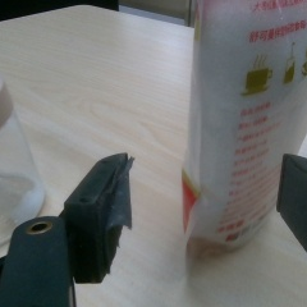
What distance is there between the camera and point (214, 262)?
17.7cm

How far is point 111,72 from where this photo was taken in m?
0.396

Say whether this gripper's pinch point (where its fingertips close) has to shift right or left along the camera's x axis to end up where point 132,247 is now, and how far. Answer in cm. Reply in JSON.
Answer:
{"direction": "left", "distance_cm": 3.3}

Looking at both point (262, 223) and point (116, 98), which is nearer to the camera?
point (262, 223)

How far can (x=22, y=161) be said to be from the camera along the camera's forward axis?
0.604ft

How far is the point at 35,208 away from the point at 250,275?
0.499ft

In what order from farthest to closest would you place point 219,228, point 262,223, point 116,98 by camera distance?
point 116,98
point 262,223
point 219,228

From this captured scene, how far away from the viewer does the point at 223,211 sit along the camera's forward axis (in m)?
0.140

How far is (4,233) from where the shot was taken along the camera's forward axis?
187 millimetres

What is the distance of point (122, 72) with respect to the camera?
1.301 ft

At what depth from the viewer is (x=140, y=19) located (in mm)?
594

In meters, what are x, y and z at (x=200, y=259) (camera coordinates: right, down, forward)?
(0.031, 0.069, 0.180)

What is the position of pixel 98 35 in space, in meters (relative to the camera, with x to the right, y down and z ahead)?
(-0.098, -0.216, 0.517)

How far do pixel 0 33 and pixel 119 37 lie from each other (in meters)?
0.206

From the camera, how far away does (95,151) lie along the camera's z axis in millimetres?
264

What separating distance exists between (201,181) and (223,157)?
17 mm

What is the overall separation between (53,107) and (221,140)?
0.254 m

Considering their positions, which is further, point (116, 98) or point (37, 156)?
point (116, 98)

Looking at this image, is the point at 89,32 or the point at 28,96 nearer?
the point at 28,96

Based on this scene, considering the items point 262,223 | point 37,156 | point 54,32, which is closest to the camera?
point 262,223

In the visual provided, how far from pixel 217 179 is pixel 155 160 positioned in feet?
0.423

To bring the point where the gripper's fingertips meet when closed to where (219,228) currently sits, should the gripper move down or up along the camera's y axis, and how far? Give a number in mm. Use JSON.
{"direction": "down", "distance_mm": 34}

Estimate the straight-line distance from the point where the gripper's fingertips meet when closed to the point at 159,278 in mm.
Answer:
93

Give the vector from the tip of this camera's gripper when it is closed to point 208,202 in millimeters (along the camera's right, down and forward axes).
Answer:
(8, 18, 26)

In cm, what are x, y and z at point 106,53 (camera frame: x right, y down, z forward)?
(-7.3, -16.0, 45.1)

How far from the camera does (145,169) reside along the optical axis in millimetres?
245

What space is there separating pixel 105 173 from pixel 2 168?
10.8 cm
